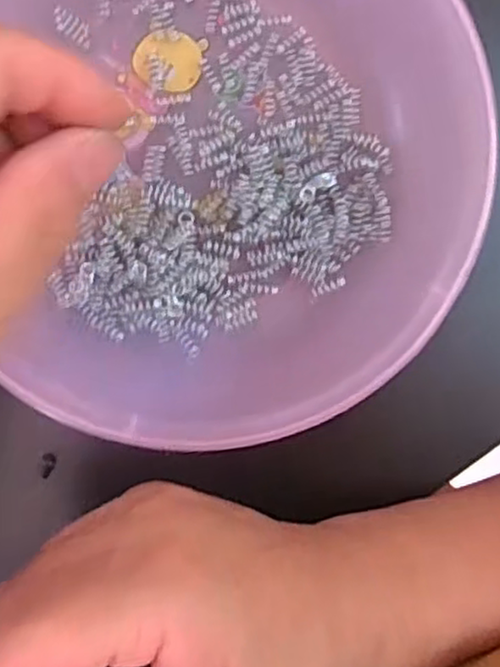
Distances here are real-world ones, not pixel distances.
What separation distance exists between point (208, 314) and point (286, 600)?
95 millimetres

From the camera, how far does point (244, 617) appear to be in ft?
0.601

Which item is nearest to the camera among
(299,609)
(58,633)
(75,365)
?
(58,633)

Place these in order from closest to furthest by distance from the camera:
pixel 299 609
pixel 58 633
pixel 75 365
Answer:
pixel 58 633
pixel 299 609
pixel 75 365

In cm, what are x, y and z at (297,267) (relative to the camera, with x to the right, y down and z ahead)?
(1.7, -2.6, 24.4)

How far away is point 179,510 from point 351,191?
122 millimetres

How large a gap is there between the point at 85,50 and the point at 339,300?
13.0 cm

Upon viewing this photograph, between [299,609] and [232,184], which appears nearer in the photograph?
[299,609]

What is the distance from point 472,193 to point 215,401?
11.0cm

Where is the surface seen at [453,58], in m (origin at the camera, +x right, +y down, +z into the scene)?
(0.067, -0.091, 0.209)

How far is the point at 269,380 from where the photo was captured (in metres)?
0.234

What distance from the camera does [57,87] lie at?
0.138m

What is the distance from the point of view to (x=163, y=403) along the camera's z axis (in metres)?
0.229

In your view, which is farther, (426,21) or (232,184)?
(232,184)

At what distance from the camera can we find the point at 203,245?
0.240 m

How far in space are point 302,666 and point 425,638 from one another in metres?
0.046

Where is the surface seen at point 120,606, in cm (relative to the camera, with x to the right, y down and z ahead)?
(-3.1, 6.3, 17.3)

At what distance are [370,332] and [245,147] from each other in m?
0.078

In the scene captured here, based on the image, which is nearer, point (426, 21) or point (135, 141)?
point (426, 21)

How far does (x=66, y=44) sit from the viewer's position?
0.223m

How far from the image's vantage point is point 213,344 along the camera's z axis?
24.6 cm

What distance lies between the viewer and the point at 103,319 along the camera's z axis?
0.779ft

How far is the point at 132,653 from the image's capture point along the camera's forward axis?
17.4 cm
